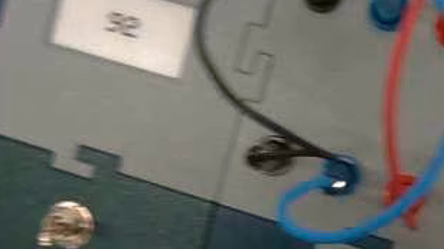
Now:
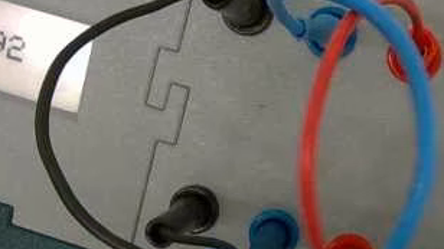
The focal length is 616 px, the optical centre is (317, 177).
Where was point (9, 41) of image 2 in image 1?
[126, 21]
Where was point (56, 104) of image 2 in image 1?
[163, 72]
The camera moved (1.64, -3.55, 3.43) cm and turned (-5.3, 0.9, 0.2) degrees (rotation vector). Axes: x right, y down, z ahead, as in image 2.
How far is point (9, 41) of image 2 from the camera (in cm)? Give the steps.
Same point in image 1: (126, 21)
Lens distortion: small
Corrected for the turn = (126, 21) rotated by (5.3, -0.9, -0.2) degrees = (109, -42)
Shift in x = 109 - 9 = 100 px
Pixels from centre = 109 - 317 = -208 px
Depth = (focal length × move right - pixels from centre × move ahead) / shift = (616 × 1.64 - (-208) × 3.43) / 100 = (1010.24 - (-713.44)) / 100 = 1723.68 / 100 = 17.2 cm
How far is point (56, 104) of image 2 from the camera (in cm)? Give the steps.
Same point in image 1: (163, 72)
Lens distortion: small
Corrected for the turn = (163, 72) rotated by (5.3, -0.9, -0.2) degrees = (149, 12)
Shift in x = 149 - 56 = 93 px
Pixels from centre = 149 - 317 = -168 px
Depth = (focal length × move right - pixels from centre × move ahead) / shift = (616 × 1.64 - (-168) × 3.43) / 93 = (1010.24 - (-576.24)) / 93 = 1586.48 / 93 = 17.1 cm
